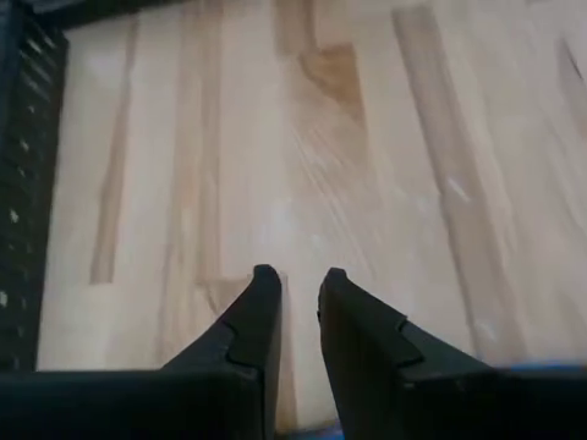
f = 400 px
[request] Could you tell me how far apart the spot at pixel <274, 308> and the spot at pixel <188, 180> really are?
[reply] 0.142 meters
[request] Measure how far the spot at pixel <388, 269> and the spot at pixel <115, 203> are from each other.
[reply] 0.145 meters
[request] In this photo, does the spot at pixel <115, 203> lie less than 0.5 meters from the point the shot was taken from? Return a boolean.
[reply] true
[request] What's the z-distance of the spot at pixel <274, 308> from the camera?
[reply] 0.078 meters
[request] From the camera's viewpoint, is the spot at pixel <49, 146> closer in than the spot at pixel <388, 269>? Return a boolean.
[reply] false
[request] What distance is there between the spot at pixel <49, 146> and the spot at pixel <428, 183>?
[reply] 0.212 meters
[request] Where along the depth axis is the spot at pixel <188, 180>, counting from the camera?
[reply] 0.205 meters
